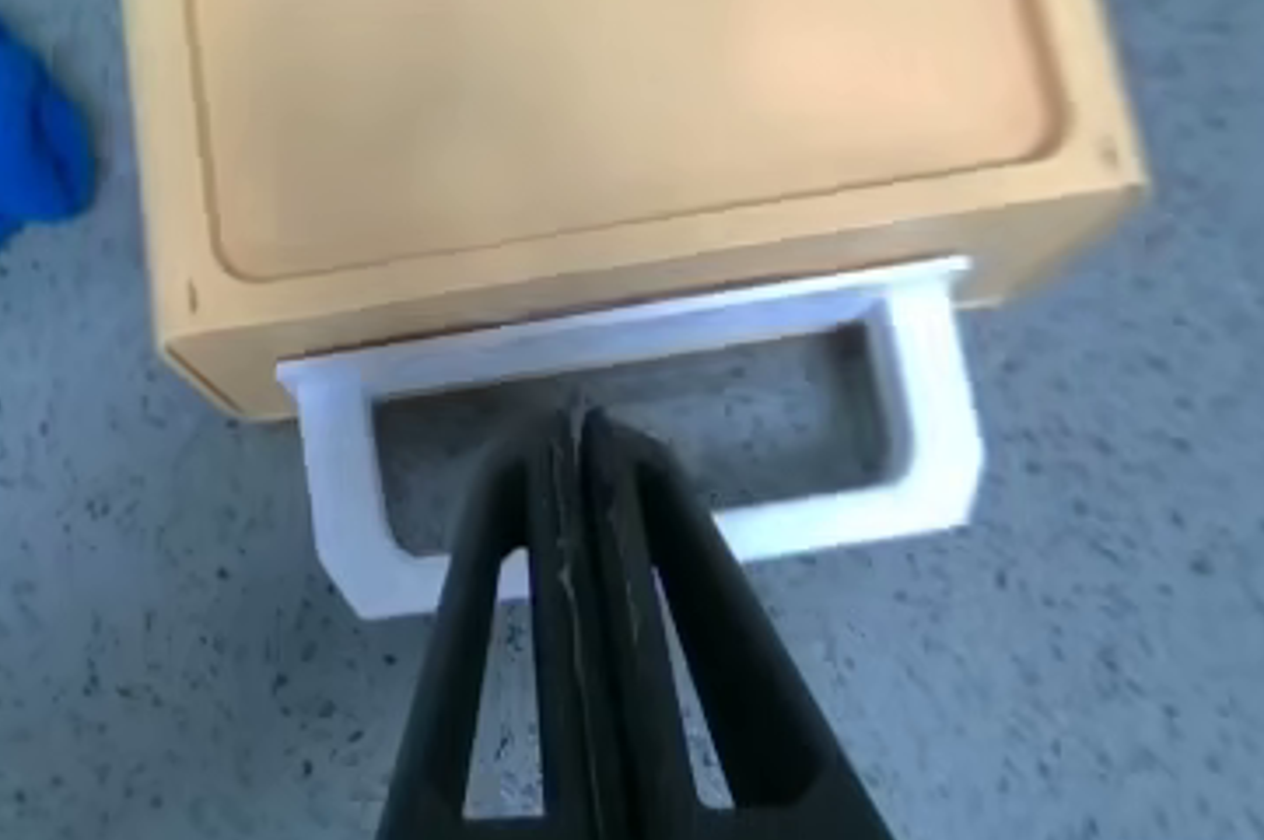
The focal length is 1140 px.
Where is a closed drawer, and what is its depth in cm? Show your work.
Position in the image: (603, 71)
Edges: (148, 248), (1073, 248)
Span in pixels = 1073 - 148 = 925 px
Actual span: about 19.2 cm
Distance = focal length * actual span / span in pixels = 1140 * 19.2 / 925 = 23.7 cm
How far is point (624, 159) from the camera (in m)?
0.23
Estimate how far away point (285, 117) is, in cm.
23.0
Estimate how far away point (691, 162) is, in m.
0.22
